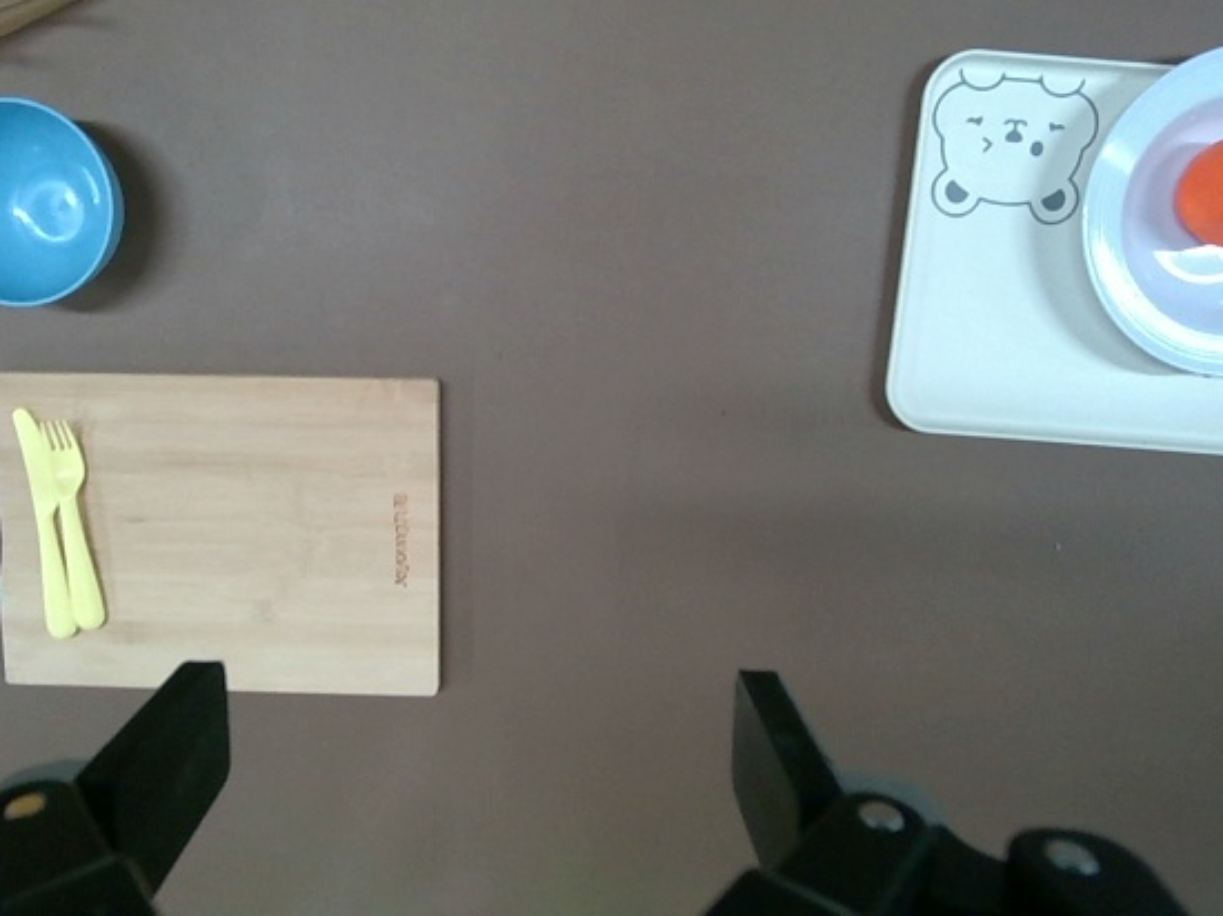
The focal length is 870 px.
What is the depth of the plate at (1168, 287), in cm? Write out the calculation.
True span ~ 19.7 cm
Opposite edges: (1161, 76), (1161, 361)
Span in pixels = 361 - 76 = 285 px
Distance from the camera = focal length * true span / span in pixels = 870 * 19.7 / 285 = 60.1 cm
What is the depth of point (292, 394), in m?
0.62
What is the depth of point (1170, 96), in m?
0.59
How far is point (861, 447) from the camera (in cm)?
63.0
